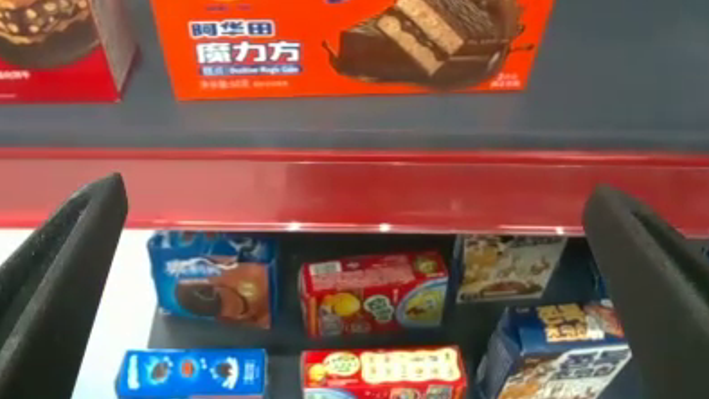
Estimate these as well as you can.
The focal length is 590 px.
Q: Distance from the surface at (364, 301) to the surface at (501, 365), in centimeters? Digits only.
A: 13.5
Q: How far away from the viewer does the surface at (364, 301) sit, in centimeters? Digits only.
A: 54.7
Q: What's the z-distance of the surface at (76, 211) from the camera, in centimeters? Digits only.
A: 10.8
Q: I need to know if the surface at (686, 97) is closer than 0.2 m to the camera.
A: Nope
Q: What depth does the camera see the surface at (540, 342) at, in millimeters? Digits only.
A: 445
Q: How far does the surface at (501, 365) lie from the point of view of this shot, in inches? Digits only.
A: 18.7
